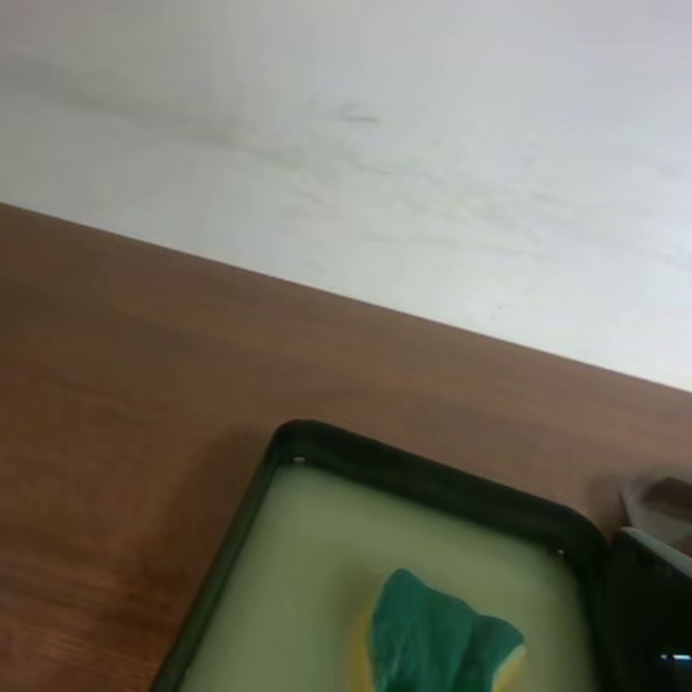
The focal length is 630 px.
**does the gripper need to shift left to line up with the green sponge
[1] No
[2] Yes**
[1]

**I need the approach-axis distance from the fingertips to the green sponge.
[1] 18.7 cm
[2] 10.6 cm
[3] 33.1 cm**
[2]

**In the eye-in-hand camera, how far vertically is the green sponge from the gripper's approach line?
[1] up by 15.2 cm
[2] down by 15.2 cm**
[2]

